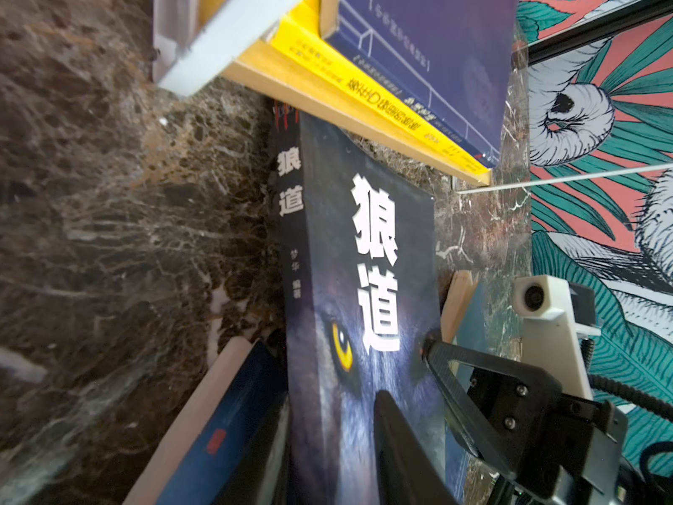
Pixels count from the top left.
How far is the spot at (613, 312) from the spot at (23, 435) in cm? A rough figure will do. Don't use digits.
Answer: Eighty-three centimetres
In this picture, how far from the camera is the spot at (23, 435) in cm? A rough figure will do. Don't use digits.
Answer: Eight centimetres
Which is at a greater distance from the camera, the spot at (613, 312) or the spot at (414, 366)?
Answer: The spot at (613, 312)
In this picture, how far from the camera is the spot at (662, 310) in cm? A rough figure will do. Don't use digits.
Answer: Fifty-five centimetres
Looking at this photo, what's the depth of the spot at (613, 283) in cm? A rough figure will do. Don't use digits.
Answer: Fifty-nine centimetres
